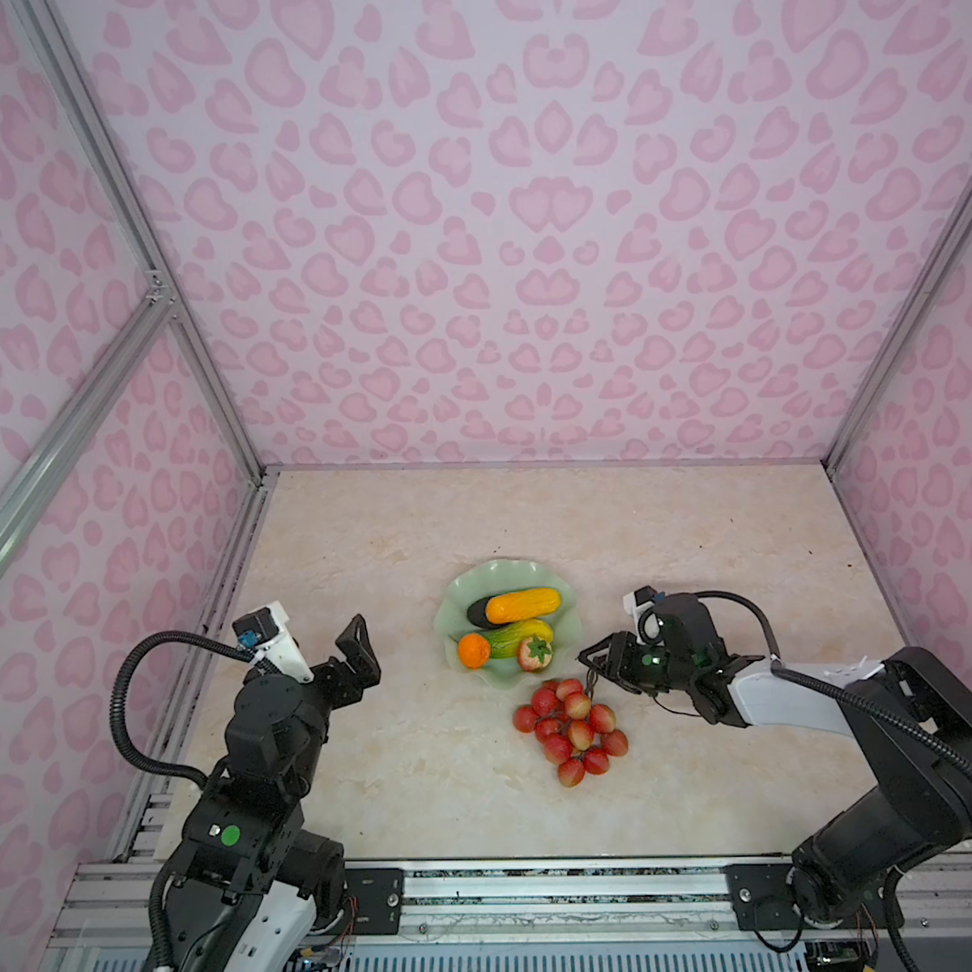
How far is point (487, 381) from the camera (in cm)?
112.3
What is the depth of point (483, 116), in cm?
81.3
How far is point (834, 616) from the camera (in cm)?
100.7
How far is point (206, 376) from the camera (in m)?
1.071
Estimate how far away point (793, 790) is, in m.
0.835
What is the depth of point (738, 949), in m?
0.716
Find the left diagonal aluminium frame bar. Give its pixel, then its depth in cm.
(155, 308), 90.4 cm
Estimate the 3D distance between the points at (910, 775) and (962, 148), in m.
0.847
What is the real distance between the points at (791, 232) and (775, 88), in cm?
20.1
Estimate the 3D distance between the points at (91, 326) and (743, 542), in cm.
107.6
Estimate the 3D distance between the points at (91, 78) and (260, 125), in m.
0.199
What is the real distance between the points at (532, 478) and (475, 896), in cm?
71.8
